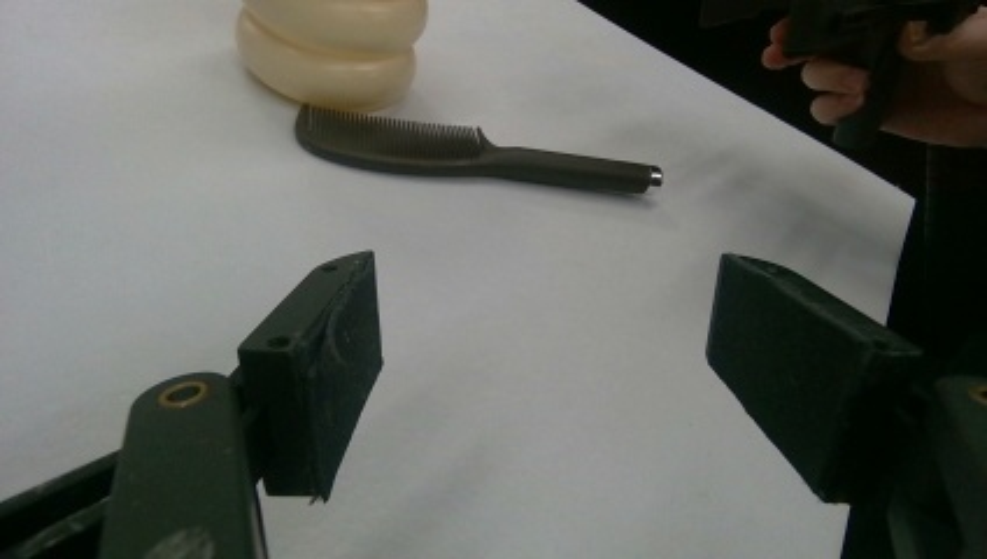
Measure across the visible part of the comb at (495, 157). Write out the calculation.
True size: about 21.8 cm
Edge pixels: (293, 132), (662, 179)
Apparent size = sqrt((662 - 293)^2 + (179 - 132)^2) = 372 px
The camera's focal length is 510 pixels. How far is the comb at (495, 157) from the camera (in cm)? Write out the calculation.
Distance = focal length * true size / apparent size = 510 * 21.8 / 372 = 29.9 cm
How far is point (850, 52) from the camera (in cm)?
28.4
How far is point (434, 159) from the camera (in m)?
0.28
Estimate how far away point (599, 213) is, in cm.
30.5
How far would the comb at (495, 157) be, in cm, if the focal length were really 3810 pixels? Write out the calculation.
Distance = focal length * true size / apparent size = 3810 * 21.8 / 372 = 223.3 cm
